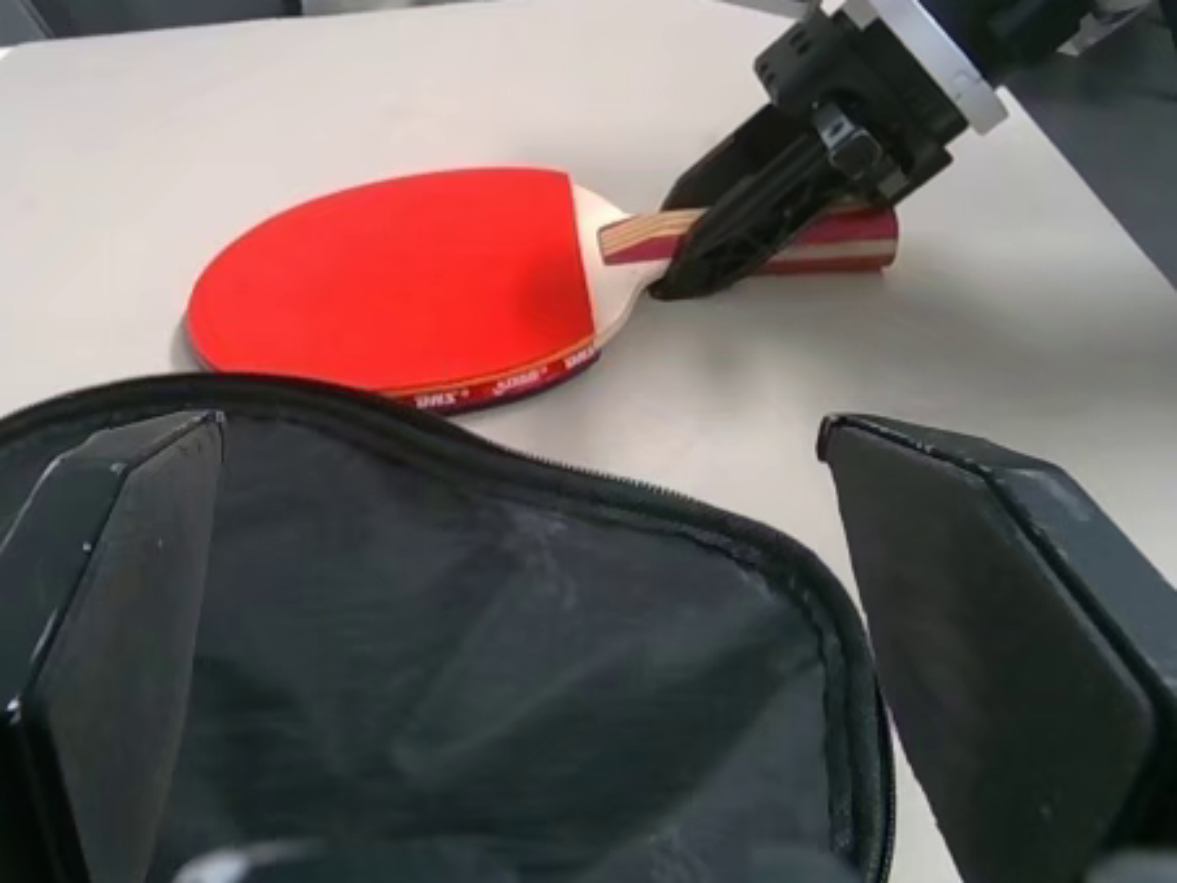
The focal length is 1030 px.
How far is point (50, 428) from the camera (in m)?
0.321
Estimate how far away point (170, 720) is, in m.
0.082
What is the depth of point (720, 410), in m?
0.314
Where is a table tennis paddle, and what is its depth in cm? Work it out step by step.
Position in the image: (446, 290)
Edge pixels: (193, 290), (644, 290)
Span in pixels = 644 - 193 = 451 px
Actual span: about 16.9 cm
Distance from the camera = focal length * actual span / span in pixels = 1030 * 16.9 / 451 = 38.6 cm
